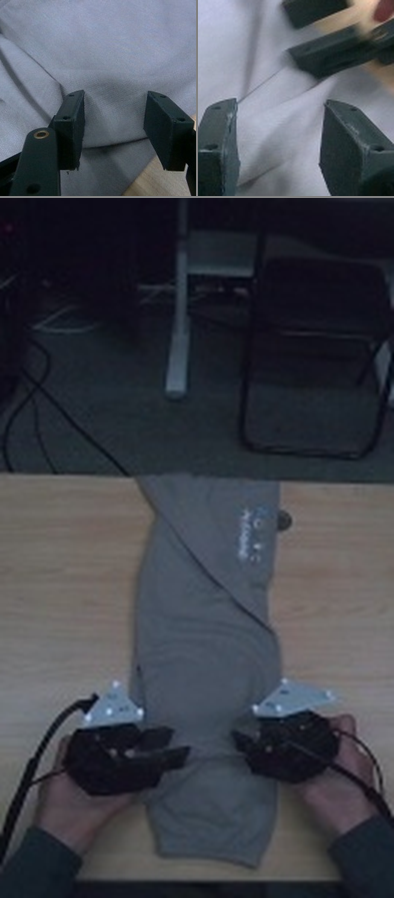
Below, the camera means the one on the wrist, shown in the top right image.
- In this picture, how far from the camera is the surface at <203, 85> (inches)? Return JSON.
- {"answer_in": 6.1}
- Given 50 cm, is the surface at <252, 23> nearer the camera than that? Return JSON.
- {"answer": true}
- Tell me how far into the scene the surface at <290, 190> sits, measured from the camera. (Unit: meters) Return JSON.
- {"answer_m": 0.122}
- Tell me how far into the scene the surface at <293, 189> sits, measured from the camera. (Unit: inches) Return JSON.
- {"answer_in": 4.8}
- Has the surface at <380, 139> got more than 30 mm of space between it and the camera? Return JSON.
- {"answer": true}
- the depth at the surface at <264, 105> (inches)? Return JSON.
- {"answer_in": 6.1}
